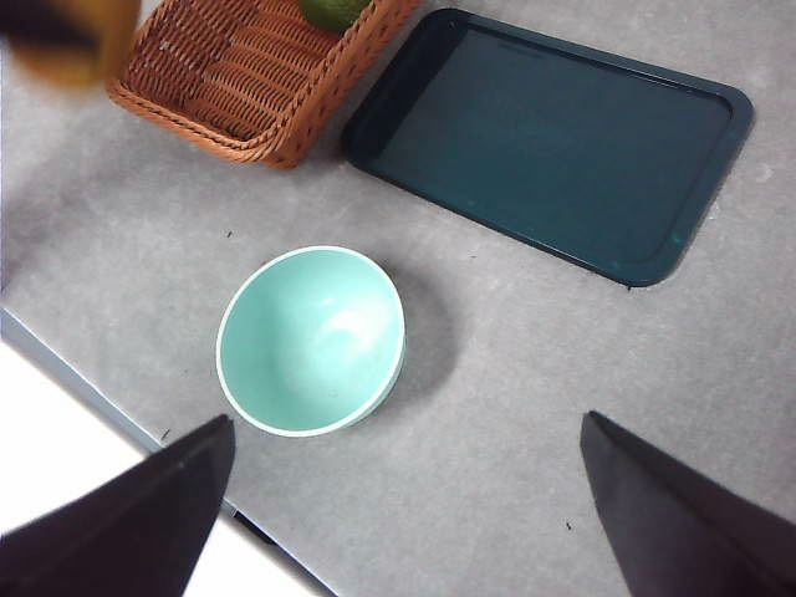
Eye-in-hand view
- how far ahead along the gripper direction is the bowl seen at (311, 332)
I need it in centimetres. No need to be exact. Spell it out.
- twenty-six centimetres
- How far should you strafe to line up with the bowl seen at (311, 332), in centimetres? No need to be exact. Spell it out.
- left by seven centimetres
